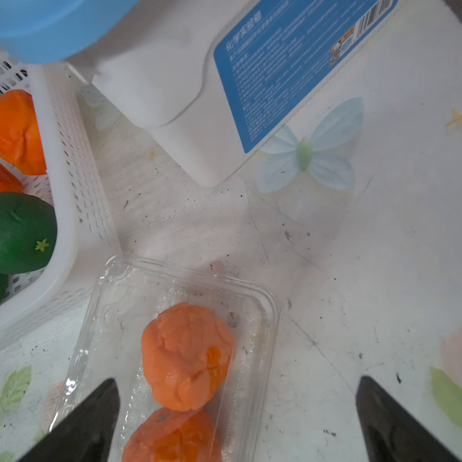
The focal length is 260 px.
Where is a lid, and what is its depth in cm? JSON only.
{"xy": [43, 31], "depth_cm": 8.2}
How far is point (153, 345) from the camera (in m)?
0.169
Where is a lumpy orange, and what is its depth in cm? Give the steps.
Pixel: (186, 339)
Endpoints: (145, 329), (222, 383)
Span in the image = sqrt((222 - 145)**2 + (383 - 329)**2) = 94 px
Actual span ~ 6.1 cm
Depth = focal length * actual span / span in the image = 260 * 6.1 / 94 = 16.9 cm
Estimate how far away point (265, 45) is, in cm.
15.8
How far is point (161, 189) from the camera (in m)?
0.269
